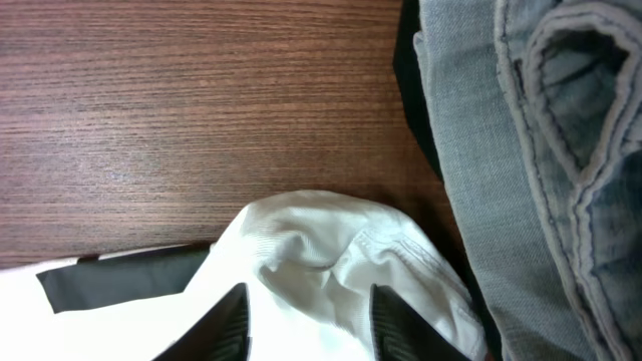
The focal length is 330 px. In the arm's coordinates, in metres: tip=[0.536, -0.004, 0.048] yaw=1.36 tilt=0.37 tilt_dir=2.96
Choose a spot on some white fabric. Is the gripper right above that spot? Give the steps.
White fabric: at (313, 244)
Going straight down, the gripper lands at: (318, 264)
Offset right in the picture ≈ -0.002 m
Offset up in the picture ≈ 0.009 m
Picture right, in the arm's axes = (cos(yaw), sin(yaw)) = (cos(1.36), sin(1.36)) = (0.209, 0.978)
Picture up, in the arm's axes = (-sin(yaw), cos(yaw)) = (-0.978, 0.209)
Move = offset right · picture right + offset up · picture up = -0.002 · (0.209, 0.978) + 0.009 · (-0.978, 0.209) = (-0.009, 0.000) m
New position = tip + move = (0.536, -0.004) + (-0.009, 0.000) = (0.527, -0.004) m
Distance to move = √((-0.009)² + 0.000²) = 0.009 m
Lined up (within 0.02 m)? 0.009 < 0.02, so yes
